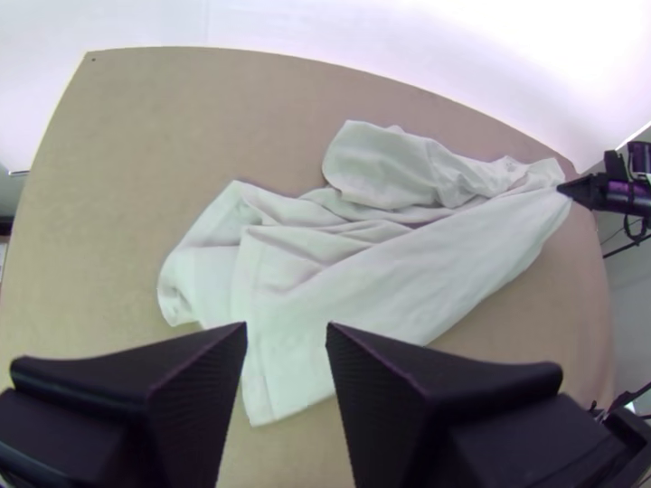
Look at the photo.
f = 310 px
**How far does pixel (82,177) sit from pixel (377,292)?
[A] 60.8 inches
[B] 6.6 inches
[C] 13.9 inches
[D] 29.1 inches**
C

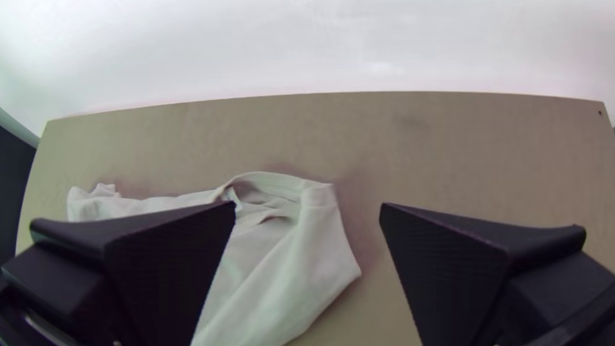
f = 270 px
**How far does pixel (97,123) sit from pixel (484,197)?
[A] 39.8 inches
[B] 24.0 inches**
B

